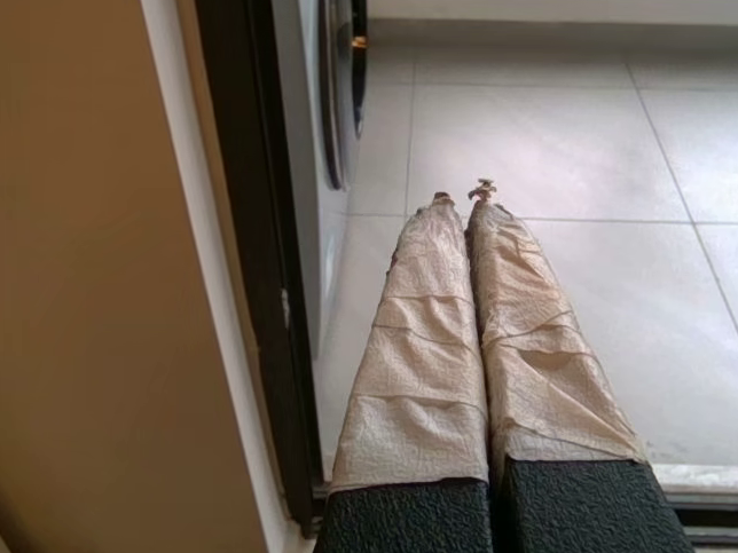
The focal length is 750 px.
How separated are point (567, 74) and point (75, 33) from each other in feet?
5.576

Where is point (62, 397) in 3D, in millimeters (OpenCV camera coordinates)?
(-275, 110, 678)

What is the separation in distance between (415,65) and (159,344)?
154.7 centimetres

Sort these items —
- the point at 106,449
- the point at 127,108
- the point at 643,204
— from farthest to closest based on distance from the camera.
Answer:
the point at 643,204
the point at 106,449
the point at 127,108

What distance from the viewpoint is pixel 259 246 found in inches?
25.84

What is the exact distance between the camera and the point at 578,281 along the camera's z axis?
1.399 meters

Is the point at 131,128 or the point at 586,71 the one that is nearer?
the point at 131,128

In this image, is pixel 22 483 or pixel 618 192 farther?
pixel 618 192

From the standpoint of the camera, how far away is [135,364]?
2.106 feet

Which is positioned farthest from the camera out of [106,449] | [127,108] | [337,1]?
[337,1]

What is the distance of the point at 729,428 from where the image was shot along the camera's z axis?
45.52 inches

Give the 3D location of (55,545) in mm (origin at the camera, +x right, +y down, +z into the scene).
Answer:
(-356, 307, 856)

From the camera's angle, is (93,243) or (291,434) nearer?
(93,243)

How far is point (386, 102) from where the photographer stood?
1886 mm

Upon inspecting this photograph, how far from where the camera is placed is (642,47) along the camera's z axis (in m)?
2.011

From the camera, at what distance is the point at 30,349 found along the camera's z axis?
2.092ft

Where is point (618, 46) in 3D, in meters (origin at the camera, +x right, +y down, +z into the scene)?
(0.697, -0.642, 2.028)

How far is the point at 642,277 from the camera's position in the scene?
140.1 cm

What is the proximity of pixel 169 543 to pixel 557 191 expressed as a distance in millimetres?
1106

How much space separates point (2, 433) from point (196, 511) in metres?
0.206

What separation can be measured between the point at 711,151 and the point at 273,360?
1.337 meters

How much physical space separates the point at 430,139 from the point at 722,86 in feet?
2.595

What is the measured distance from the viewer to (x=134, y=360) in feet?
2.091
